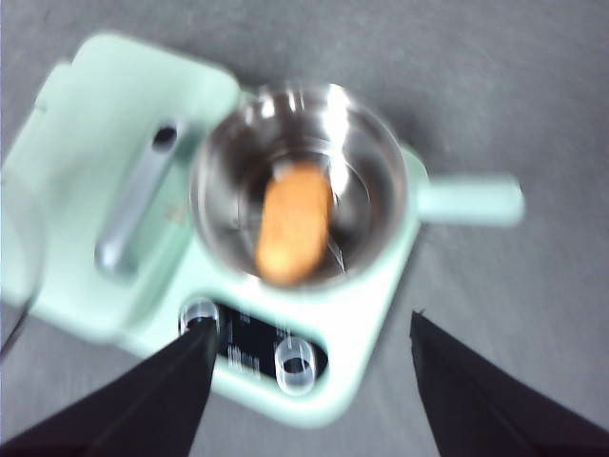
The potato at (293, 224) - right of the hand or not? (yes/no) no
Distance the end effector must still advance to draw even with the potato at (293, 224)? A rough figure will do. roughly 0.17 m
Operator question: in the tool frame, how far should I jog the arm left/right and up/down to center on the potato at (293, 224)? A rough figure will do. left 0.01 m, then down 0.03 m
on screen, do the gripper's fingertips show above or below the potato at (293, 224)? below
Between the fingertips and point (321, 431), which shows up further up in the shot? the fingertips
